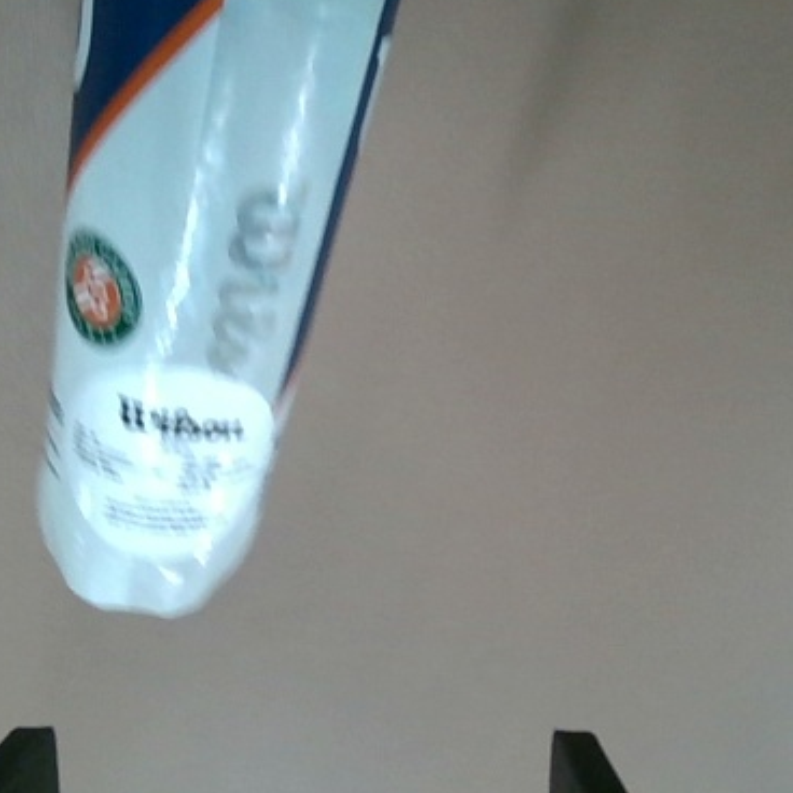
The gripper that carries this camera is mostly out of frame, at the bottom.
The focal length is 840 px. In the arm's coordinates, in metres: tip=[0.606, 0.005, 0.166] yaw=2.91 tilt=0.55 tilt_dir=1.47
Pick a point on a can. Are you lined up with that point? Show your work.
Can: pixel (231, 52)
Going straight down, the gripper lands at: (285, 352)
Offset right in the image ≈ -0.005 m
Offset up in the image ≈ 0.114 m
Image right, in the arm's axes = (cos(yaw), sin(yaw)) = (cos(2.91), sin(2.91)) = (-0.973, 0.230)
Image up, in the arm's axes = (-sin(yaw), cos(yaw)) = (-0.230, -0.973)
Move = offset right × image right + offset up × image up = -0.005 × (-0.973, 0.230) + 0.114 × (-0.230, -0.973) = (-0.021, -0.112) m
New position = tip + move = (0.606, 0.005) + (-0.021, -0.112) = (0.585, -0.107) m
Length of the move = √((-0.021)² + (-0.112)²) = 0.114 m
Lined up (within 0.02 m)? 0.114 ≥ 0.02, so no
